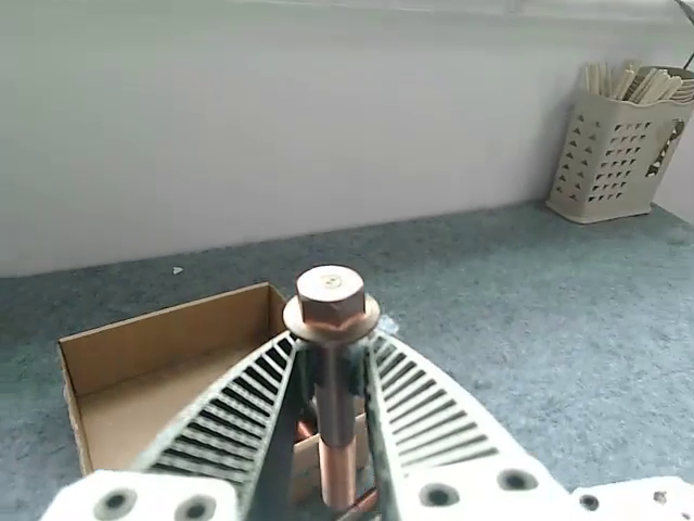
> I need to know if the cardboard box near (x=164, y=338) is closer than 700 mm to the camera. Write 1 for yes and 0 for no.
1
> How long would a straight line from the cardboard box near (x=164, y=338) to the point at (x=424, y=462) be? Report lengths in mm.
311 mm
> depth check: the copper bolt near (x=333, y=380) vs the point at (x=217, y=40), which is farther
the point at (x=217, y=40)
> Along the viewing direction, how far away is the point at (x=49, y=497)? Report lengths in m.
0.281 m
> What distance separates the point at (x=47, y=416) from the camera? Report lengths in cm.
32.8 cm
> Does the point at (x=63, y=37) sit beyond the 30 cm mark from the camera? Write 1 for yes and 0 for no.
1
